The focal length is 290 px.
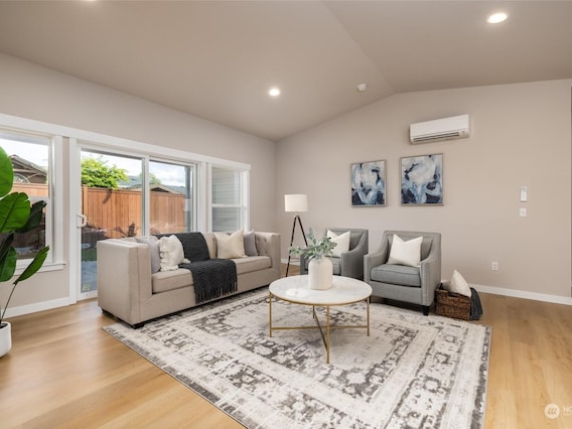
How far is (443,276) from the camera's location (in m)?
4.14

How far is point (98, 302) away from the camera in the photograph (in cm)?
314

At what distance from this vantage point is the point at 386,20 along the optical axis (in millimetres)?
2683

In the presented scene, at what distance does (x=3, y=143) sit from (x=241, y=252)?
2.75 meters

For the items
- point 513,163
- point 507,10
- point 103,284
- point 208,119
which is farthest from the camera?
point 208,119

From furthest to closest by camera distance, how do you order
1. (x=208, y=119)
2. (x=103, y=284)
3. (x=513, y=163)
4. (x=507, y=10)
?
(x=208, y=119)
(x=513, y=163)
(x=103, y=284)
(x=507, y=10)

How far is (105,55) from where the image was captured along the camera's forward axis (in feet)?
9.98

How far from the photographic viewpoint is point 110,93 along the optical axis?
145 inches

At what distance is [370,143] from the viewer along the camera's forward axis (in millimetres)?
4775

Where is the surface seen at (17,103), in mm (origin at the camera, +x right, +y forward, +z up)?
(-2704, 3016, 1124)

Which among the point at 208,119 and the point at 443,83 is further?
the point at 208,119

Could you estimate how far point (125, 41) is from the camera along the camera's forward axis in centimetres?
285

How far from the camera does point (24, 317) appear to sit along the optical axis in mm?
2988

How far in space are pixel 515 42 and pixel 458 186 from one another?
5.90 ft

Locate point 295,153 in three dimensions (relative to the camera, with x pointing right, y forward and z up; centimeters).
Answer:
(20, 578, 123)

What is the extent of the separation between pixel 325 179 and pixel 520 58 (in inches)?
123

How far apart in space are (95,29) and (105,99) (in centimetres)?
110

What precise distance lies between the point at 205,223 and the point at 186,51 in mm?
2539

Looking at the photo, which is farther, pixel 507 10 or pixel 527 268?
pixel 527 268

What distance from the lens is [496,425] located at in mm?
1416

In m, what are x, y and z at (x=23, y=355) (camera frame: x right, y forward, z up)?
(-1.97, 2.24, -1.06)

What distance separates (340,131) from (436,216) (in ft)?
7.17

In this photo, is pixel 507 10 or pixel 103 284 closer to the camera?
pixel 507 10
